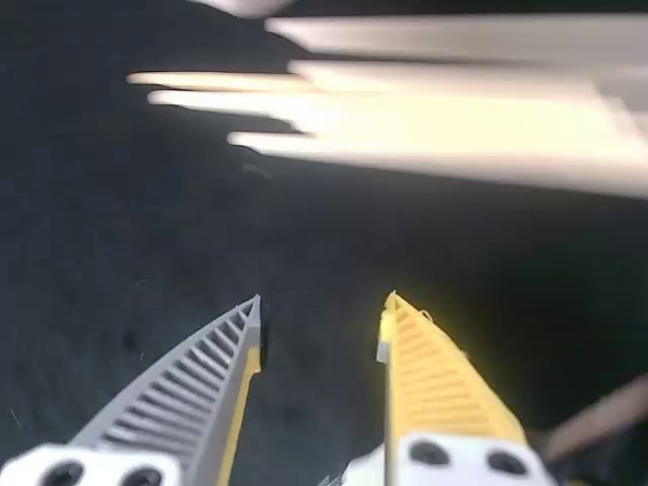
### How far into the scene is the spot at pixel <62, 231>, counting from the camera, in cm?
The spot at pixel <62, 231> sits about 22.0 centimeters away.

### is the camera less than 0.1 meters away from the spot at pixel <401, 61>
no

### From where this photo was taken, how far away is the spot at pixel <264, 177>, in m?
Close to 0.207 meters.

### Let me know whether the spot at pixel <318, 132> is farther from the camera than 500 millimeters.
no

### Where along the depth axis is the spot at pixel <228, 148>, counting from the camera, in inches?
It's 8.1 inches away.

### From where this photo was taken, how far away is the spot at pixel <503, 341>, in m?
Around 0.208 meters.

